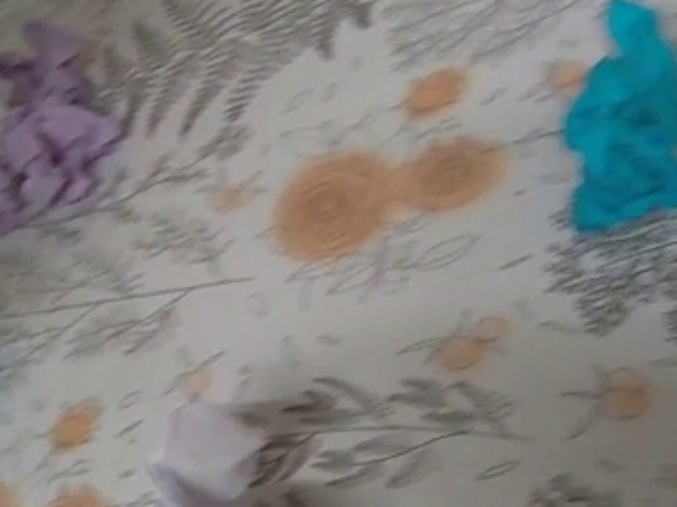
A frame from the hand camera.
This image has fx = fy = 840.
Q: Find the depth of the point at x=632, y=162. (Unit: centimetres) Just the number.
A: 23.7
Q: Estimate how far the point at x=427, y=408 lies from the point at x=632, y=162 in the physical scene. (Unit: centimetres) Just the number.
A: 8.7
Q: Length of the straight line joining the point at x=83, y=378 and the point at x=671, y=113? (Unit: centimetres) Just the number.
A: 20.8
